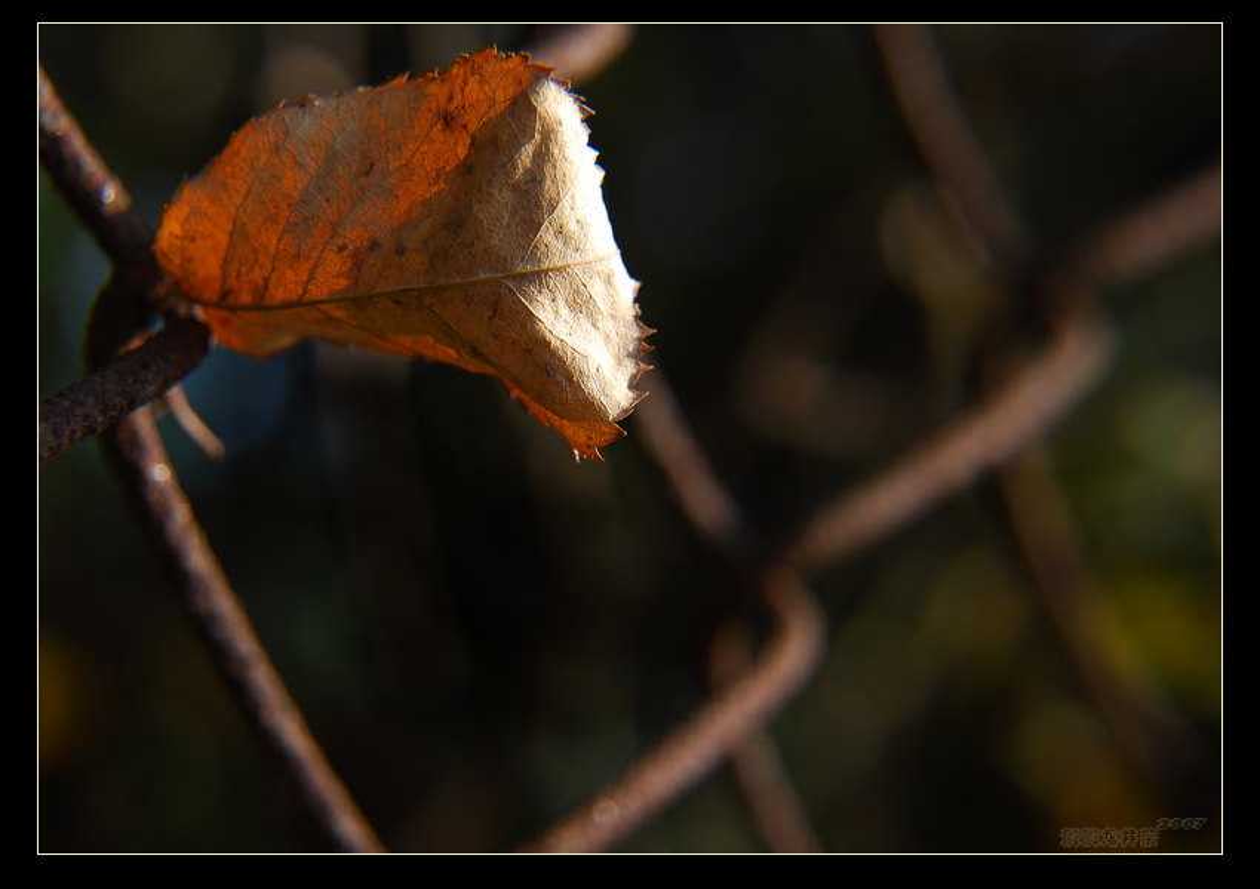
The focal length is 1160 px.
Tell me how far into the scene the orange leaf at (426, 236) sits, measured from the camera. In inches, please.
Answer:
4 in
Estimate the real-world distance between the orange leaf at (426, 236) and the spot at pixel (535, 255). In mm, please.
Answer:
9 mm
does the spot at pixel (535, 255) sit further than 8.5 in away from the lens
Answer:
no
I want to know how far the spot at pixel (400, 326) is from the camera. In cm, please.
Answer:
10 cm
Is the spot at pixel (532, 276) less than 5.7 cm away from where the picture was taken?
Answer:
no
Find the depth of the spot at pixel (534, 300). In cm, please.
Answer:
9 cm
